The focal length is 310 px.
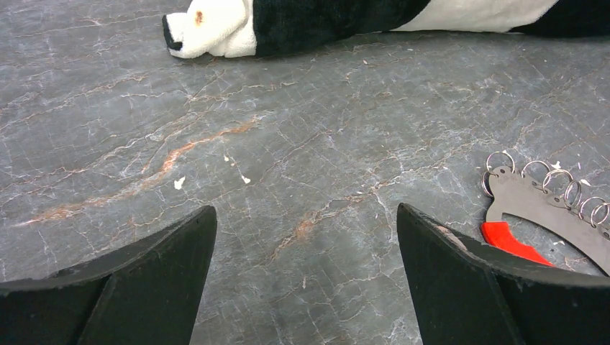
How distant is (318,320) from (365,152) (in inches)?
5.21

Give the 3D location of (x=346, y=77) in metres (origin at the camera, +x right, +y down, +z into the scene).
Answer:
(0.035, -0.092, 0.300)

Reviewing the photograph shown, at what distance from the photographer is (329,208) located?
225mm

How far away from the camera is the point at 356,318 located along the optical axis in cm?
18.9

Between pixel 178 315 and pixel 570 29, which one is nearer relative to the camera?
pixel 178 315

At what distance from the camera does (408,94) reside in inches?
11.71

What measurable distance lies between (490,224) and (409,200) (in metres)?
0.060

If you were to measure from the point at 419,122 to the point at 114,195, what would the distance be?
0.820 feet

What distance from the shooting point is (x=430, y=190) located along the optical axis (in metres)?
0.243

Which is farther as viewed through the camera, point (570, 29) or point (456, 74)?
point (570, 29)

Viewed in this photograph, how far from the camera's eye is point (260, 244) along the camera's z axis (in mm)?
206

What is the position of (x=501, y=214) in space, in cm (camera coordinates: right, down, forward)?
(14.8, 3.2, 23.8)

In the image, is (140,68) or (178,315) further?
(140,68)

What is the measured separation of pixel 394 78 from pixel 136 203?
0.251m

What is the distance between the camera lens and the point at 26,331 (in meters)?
0.053

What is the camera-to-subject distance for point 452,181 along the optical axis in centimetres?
24.9

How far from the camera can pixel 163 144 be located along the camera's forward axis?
0.784 ft

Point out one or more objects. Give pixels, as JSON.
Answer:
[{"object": "keyring", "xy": [541, 203]}]
